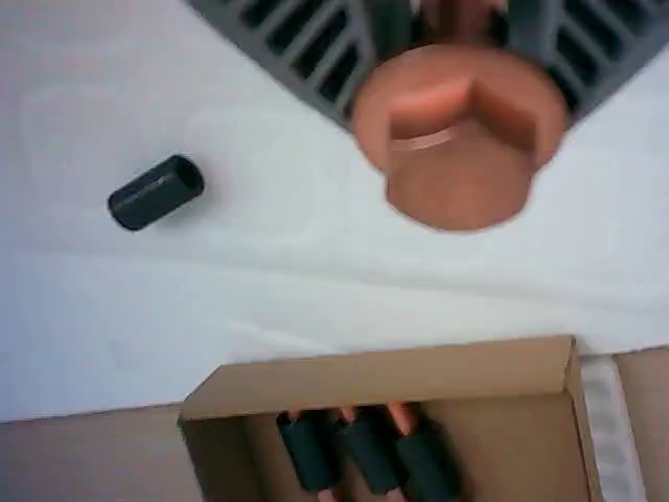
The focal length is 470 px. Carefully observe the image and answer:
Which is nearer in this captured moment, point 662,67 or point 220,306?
point 662,67

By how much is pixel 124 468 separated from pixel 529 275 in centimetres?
27.5

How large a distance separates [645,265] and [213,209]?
253mm

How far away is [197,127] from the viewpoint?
0.304 metres

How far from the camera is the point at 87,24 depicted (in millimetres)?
307

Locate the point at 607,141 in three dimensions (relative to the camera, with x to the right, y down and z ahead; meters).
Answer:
(0.142, -0.056, 0.246)

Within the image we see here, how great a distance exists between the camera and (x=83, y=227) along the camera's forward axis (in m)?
0.328

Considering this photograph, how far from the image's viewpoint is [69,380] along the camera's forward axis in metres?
0.316

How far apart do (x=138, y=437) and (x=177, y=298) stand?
0.304 feet

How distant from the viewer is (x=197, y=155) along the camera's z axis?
30.7 cm

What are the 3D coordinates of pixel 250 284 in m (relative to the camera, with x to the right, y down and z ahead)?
(-0.055, 0.023, 0.310)

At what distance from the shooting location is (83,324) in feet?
1.071

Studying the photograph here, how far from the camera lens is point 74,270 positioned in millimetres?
329

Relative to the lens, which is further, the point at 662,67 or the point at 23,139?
the point at 23,139

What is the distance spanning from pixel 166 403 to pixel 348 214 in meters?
0.176

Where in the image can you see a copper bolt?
(460, 135)

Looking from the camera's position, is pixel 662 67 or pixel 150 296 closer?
pixel 662 67

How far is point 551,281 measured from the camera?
0.864ft
